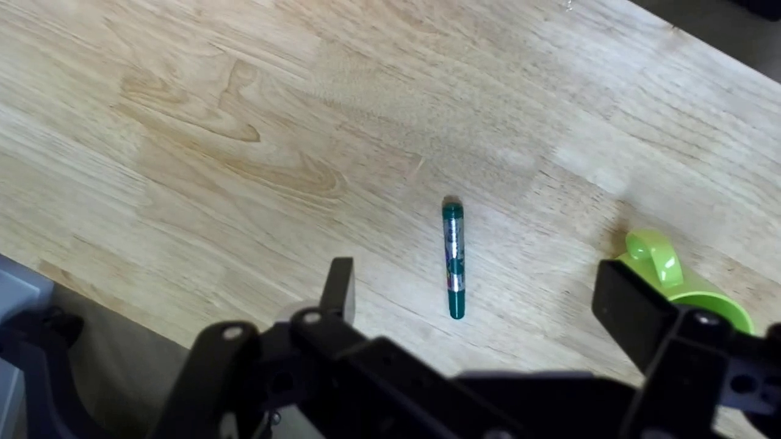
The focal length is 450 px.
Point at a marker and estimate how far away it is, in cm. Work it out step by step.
Pixel: (454, 263)
Endpoints: (452, 195), (455, 319)
Apparent size = √((455 − 452)² + (319 − 195)²) = 124 px
True size ≈ 12.2 cm
Distance from the camera = focal length × true size ÷ apparent size = 450 × 12.2 ÷ 124 = 44.3 cm
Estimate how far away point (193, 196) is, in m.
0.46
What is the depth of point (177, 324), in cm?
51.1
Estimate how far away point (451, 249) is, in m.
0.42
